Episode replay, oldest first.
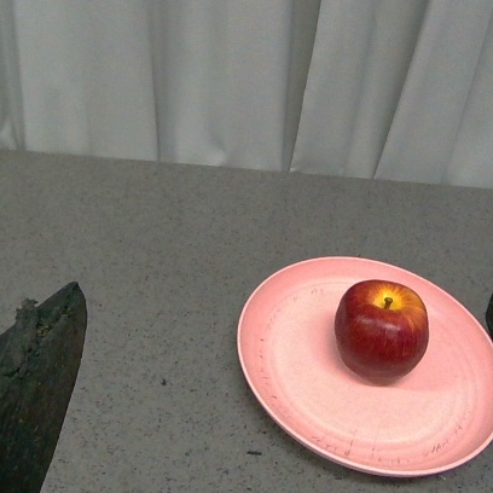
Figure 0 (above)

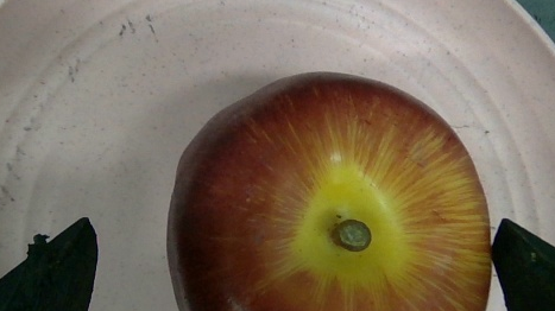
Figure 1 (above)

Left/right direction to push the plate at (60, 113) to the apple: right.
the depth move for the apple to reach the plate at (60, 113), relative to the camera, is farther
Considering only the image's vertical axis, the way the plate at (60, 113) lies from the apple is up.
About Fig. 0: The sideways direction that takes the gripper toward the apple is right.
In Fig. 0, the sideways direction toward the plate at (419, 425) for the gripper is right.
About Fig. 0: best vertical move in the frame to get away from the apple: up
